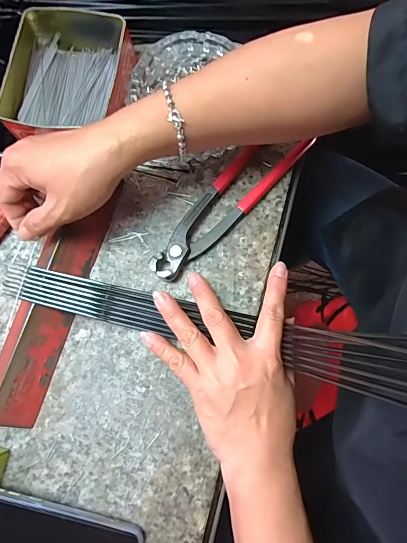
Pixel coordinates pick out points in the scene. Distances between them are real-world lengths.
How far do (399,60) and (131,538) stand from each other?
37.7 cm

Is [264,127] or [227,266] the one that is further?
[227,266]

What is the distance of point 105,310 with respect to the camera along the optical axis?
1.017 feet

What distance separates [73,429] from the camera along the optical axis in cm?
30.8

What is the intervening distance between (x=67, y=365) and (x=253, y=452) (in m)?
0.171

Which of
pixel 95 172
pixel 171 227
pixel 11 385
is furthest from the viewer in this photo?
pixel 171 227

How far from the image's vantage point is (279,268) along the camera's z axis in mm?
303

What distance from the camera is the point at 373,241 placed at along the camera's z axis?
1.552 feet

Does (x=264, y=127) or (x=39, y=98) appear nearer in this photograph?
(x=264, y=127)

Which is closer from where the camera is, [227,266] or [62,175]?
[62,175]

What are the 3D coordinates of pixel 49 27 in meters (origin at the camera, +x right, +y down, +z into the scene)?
(-0.149, -0.237, 0.369)

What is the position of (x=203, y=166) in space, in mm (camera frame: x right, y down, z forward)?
(0, -101, 356)

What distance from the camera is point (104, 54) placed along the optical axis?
370 mm

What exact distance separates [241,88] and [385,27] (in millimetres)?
94

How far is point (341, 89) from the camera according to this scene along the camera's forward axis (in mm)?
244

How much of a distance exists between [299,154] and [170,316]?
188 mm

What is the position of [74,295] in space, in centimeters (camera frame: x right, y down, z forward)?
(-10.6, 2.0, 31.0)

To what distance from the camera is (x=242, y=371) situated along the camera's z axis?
271 mm

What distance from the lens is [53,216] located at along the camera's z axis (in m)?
0.281

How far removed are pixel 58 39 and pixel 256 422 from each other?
408mm

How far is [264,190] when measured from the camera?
0.339m

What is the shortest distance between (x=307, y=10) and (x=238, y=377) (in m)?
0.348

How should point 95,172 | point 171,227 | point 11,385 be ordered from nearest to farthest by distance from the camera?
point 95,172
point 11,385
point 171,227
